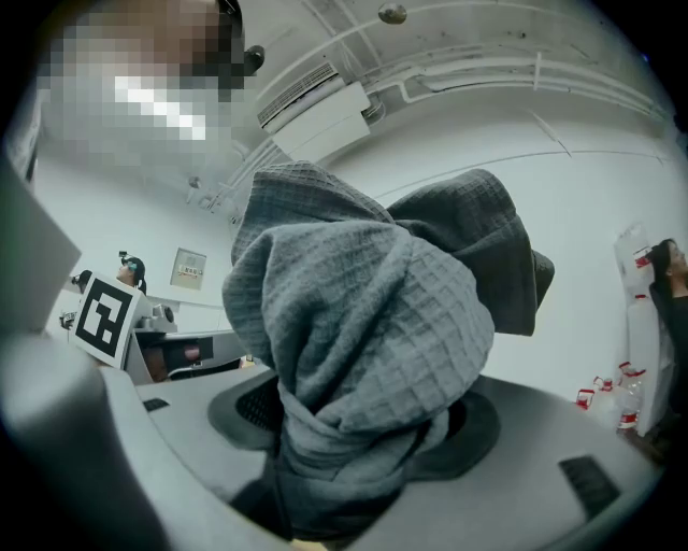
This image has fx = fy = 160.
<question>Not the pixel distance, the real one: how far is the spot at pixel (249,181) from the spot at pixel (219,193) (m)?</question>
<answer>distance from the spot at pixel (249,181) to the spot at pixel (219,193) is roughly 0.58 metres</answer>
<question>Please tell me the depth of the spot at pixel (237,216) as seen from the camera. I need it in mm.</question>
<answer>Looking through the camera, the spot at pixel (237,216) is about 2573 millimetres away.</answer>
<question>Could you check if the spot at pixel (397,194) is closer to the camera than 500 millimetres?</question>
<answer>No.</answer>
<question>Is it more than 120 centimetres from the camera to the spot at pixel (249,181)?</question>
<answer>Yes.</answer>
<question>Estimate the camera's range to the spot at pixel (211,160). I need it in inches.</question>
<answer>The distance between the lens and the spot at pixel (211,160) is 62 inches.</answer>
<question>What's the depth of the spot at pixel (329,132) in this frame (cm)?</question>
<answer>The distance between the lens and the spot at pixel (329,132) is 132 centimetres.</answer>
